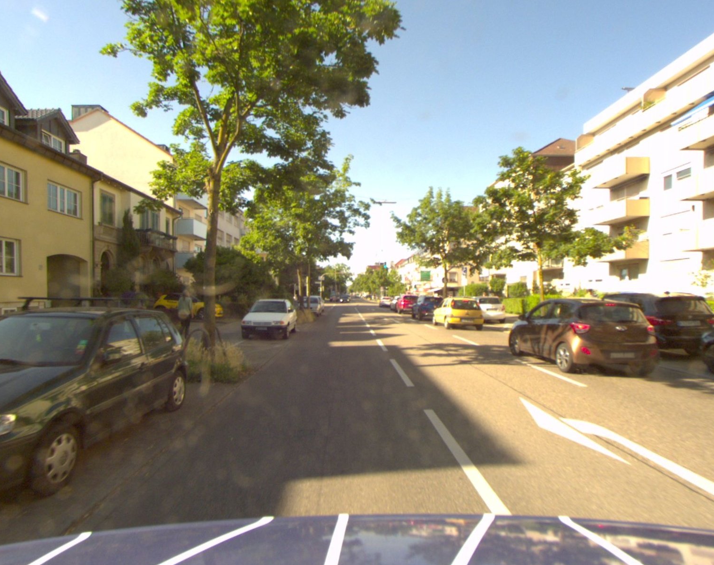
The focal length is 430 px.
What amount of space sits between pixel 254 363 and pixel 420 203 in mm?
26918

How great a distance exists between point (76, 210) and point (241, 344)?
13877mm

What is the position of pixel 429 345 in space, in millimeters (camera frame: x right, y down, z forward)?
(2205, 1978, 13349)

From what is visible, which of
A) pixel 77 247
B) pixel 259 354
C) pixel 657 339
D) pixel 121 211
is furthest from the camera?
pixel 121 211

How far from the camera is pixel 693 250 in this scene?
23641mm

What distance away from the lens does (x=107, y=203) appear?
2416 centimetres

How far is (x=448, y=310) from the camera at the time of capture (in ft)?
62.7

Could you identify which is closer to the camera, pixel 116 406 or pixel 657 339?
pixel 116 406

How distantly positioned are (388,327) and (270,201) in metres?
10.6

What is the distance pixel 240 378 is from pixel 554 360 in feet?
20.6

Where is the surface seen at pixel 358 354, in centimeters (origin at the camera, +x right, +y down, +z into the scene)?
(2, 198, 1162)

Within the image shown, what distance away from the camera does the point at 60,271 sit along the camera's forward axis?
73.2 feet

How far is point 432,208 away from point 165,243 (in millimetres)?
19229

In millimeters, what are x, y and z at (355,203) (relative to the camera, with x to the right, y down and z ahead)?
(-170, -4634, 25510)

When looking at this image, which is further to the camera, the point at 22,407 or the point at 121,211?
the point at 121,211

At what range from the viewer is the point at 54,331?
4.14 meters

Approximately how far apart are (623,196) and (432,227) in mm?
13413

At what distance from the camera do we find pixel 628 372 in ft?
24.7

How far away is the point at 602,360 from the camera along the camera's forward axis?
24.7 feet

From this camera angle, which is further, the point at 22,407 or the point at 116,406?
the point at 116,406

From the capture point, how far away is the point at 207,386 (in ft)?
24.1

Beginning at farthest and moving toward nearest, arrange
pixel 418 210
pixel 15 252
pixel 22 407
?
pixel 418 210, pixel 15 252, pixel 22 407

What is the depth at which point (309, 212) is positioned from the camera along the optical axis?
2331 cm
